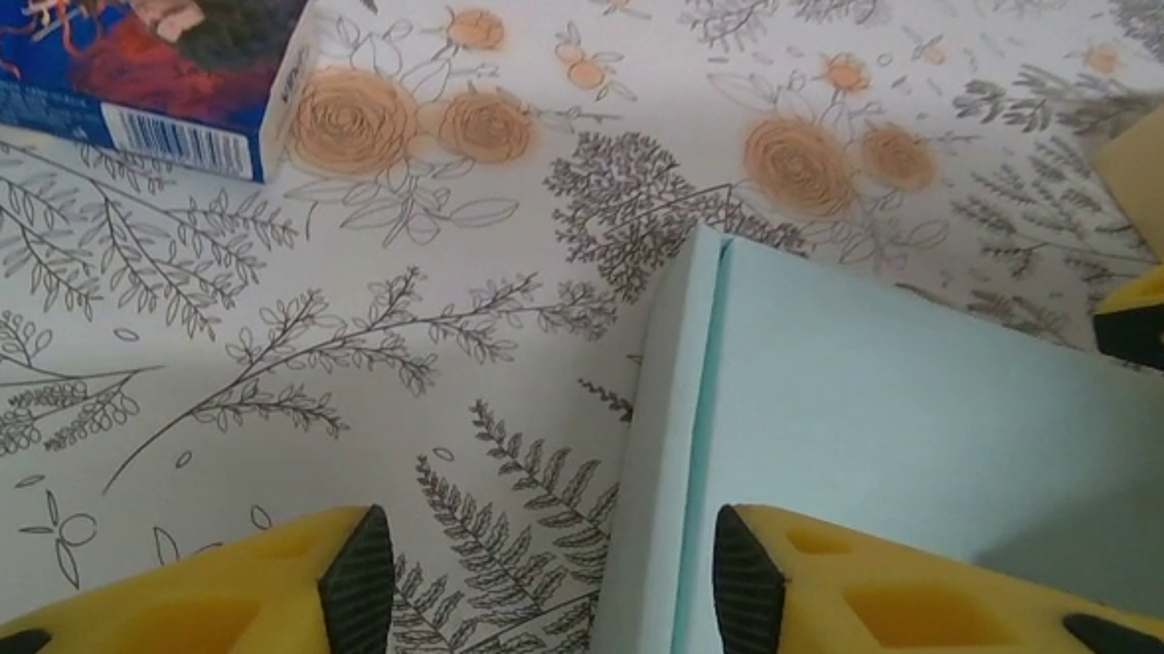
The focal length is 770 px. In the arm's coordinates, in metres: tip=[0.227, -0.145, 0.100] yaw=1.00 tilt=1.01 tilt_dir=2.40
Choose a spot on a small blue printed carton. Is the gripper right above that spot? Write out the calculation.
Small blue printed carton: pixel (127, 50)
Spot straight below the gripper: (446, 618)
Offset right in the picture ≈ -0.089 m
Offset up in the picture ≈ 0.121 m
Picture right, in the arm's axes = (cos(yaw), sin(yaw)) = (cos(1.00), sin(1.00)) = (0.540, 0.841)
Picture up, in the arm's axes = (-sin(yaw), cos(yaw)) = (-0.841, 0.540)
Move = offset right × picture right + offset up × picture up = -0.089 × (0.540, 0.841) + 0.121 × (-0.841, 0.540) = (-0.150, -0.010) m
Target = tip + move = (0.227, -0.145) + (-0.150, -0.010) = (0.077, -0.155) m
Distance to move = √((-0.150)² + (-0.010)²) = 0.150 m
Lined up (within 0.02 m)? 0.150 ≥ 0.02, so no
